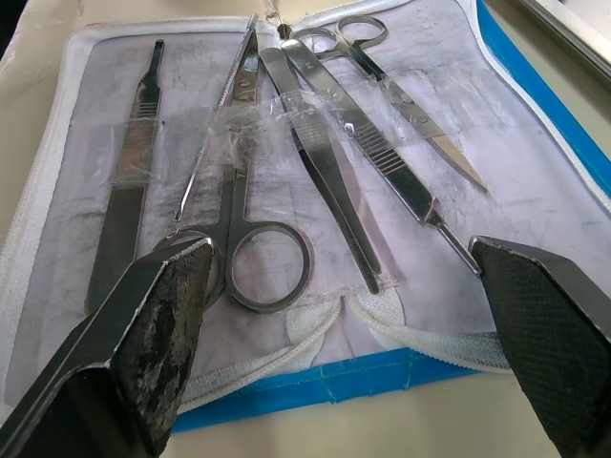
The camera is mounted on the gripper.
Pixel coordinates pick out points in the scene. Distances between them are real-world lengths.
measured distance the spot at column 93, row 223 to the spot at column 34, row 289: 2 centimetres
measured distance the spot at column 563, row 337 to the spot at column 133, row 158: 12 centimetres
measured distance the spot at column 453, row 82 to the spot at column 250, row 375: 12 centimetres
the spot at column 133, row 158 depth value: 12 centimetres
distance from camera to the spot at column 34, row 289: 9 centimetres
the spot at column 453, row 82 depth estimate: 14 centimetres
camera depth of the spot at column 563, row 337: 6 centimetres
depth reading for the spot at column 250, row 375: 8 centimetres
